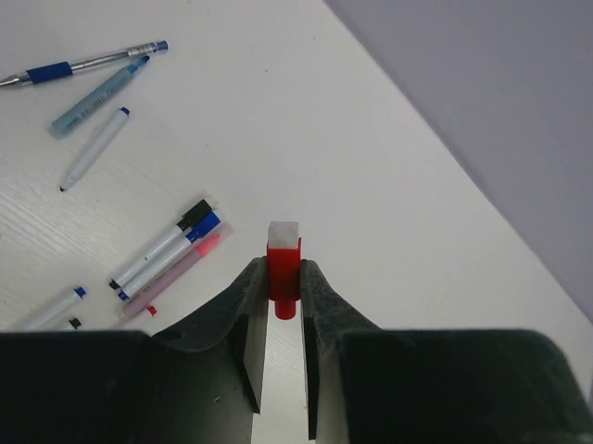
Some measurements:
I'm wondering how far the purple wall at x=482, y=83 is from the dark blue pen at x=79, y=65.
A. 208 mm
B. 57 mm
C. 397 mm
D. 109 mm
C.
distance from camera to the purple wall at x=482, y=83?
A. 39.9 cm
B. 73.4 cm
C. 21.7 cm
A.
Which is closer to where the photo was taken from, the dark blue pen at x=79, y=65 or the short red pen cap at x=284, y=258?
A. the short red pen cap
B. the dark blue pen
A.
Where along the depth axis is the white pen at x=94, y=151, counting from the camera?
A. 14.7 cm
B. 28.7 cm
B.
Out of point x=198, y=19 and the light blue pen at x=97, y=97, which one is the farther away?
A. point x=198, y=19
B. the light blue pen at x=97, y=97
A.
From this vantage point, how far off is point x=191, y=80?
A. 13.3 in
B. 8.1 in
A.
